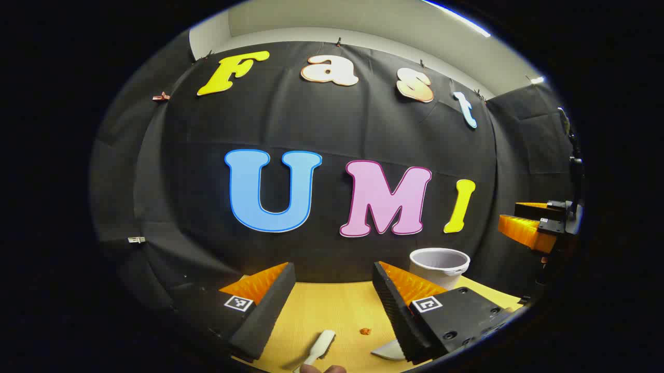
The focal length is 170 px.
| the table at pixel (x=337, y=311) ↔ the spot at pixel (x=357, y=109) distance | 32.7 in |
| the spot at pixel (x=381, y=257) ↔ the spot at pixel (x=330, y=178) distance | 16.9 in |
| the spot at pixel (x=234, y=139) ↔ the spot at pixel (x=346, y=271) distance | 28.6 in |
